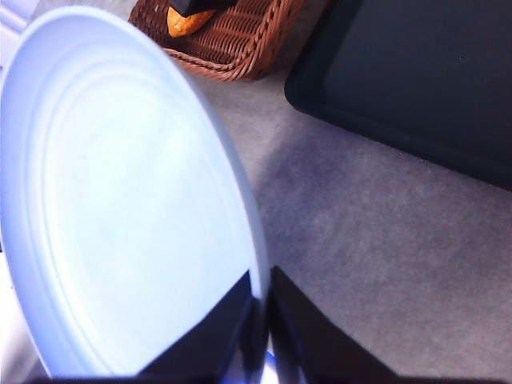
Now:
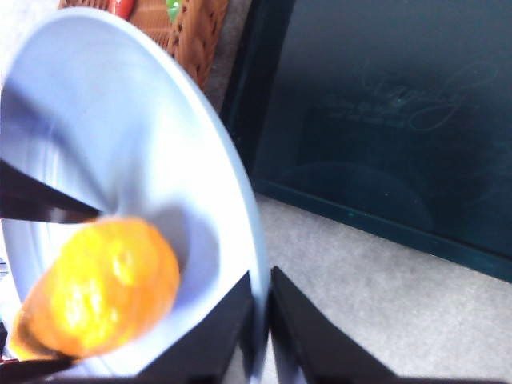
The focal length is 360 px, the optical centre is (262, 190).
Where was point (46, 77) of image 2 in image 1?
out of view
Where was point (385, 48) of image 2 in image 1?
[456, 18]
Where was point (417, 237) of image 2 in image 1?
[458, 158]
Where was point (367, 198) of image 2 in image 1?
[421, 128]
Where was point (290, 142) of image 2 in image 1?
[361, 80]
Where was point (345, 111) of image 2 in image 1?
[414, 61]
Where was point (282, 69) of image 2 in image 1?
[365, 23]
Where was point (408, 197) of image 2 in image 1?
[456, 129]
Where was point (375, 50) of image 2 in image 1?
[448, 18]
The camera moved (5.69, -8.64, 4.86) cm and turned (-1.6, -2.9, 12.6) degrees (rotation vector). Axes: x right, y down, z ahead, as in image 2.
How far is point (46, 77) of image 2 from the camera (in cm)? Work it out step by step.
Match in image 1: out of view, so can't triangulate
Depth ~ 15.7 cm
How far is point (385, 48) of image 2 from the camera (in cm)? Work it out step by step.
Match in image 1: (456, 18)
Lens distortion: small
Without the rotation = (456, 18) rotated by (1.6, 2.9, -12.6) degrees = (438, -41)
Disparity in y = -41 - 48 = -89 px
Pixels from centre = -41 - 190 = -231 px
Depth = (focal length * move down - pixels from centre * move ahead) / disparity = (360 * (-8.64) - (-231) * 4.86) / (-89) = (-3110.4 - (-1122.66)) / (-89) = -1987.74 / (-89) = 22.3 cm
